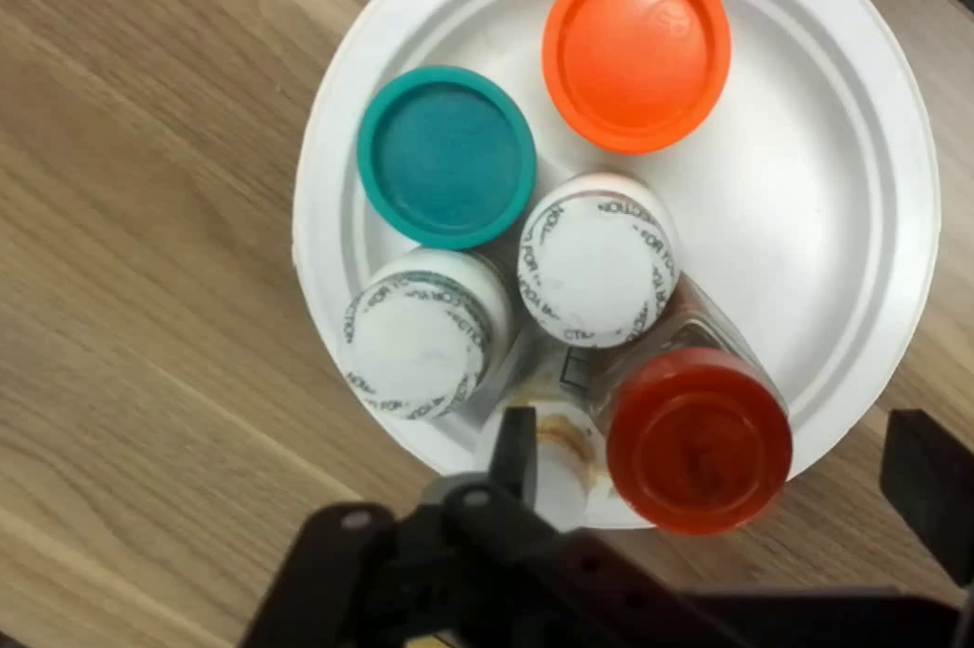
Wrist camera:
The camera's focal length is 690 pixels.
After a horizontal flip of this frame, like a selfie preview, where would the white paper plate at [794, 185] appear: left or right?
Left
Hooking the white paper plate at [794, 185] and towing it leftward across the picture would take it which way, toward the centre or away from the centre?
Toward the centre
